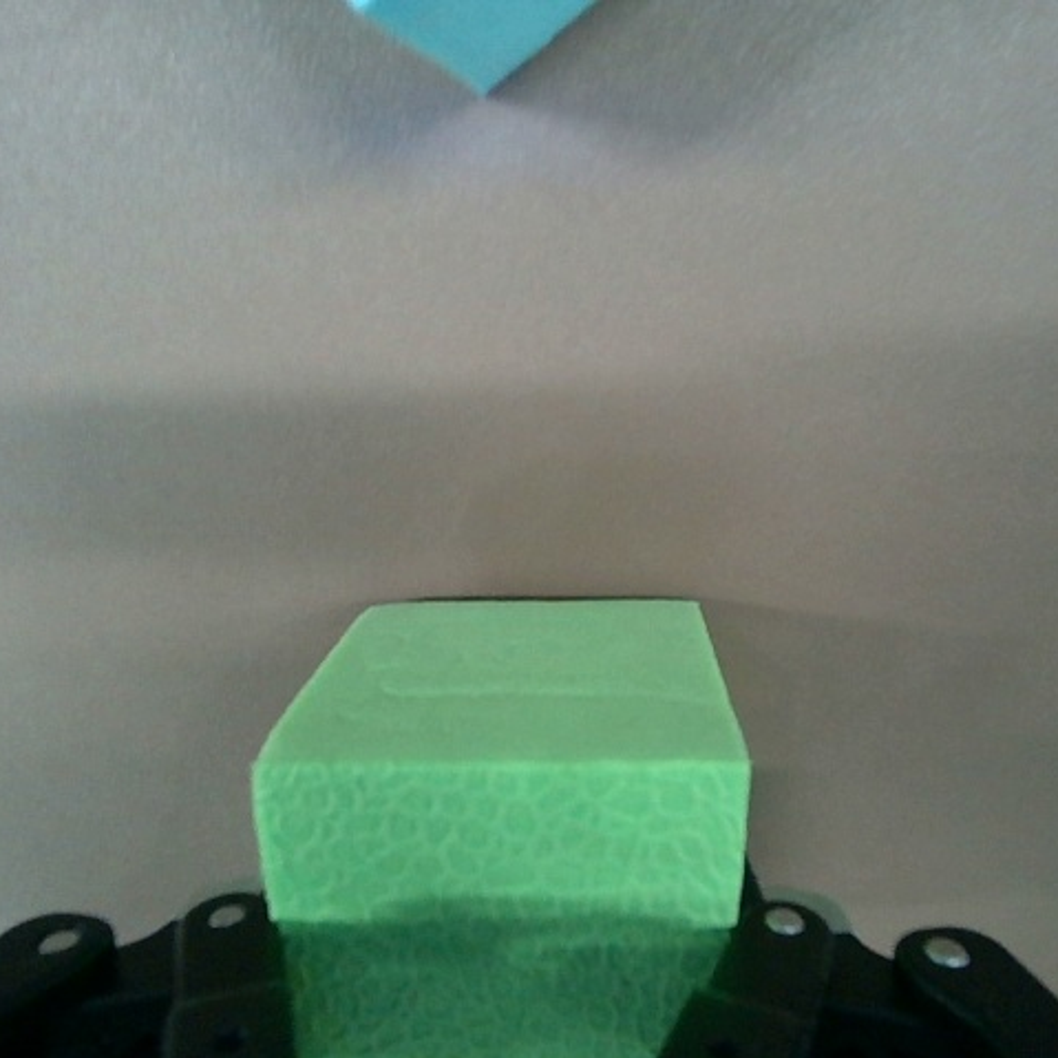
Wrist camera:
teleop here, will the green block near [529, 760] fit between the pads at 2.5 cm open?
no
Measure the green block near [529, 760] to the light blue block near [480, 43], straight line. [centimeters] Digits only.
9.1
